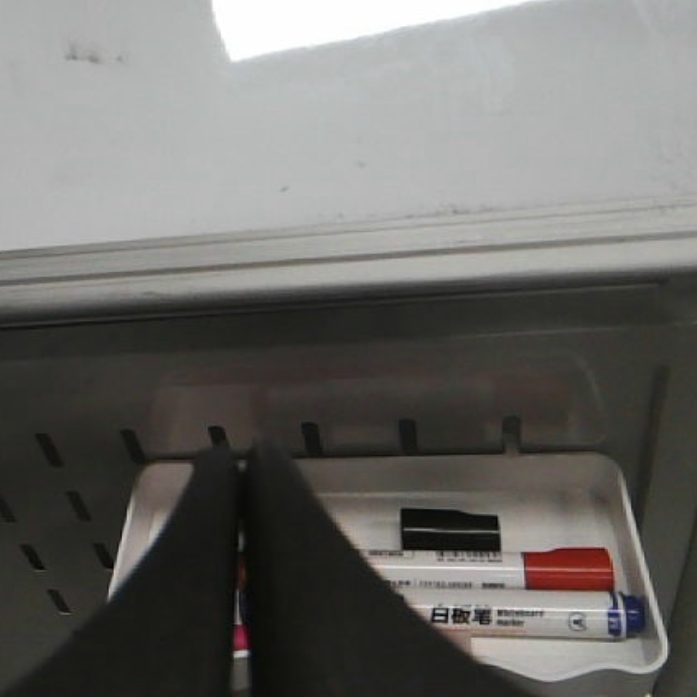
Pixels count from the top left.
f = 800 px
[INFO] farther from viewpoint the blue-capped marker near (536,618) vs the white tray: The white tray
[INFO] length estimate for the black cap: 3.7 centimeters
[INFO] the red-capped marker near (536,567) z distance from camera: 30.4 centimeters
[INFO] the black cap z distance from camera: 32.1 centimeters
